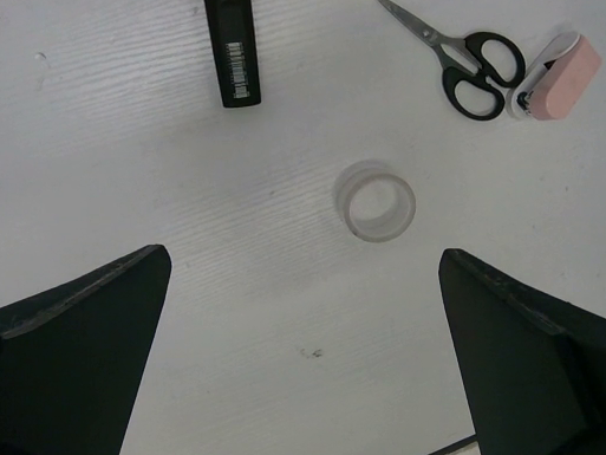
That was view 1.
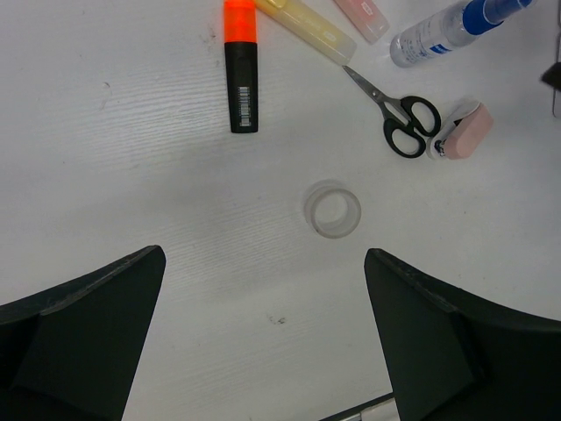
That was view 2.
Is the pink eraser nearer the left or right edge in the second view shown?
right

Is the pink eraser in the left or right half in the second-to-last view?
right

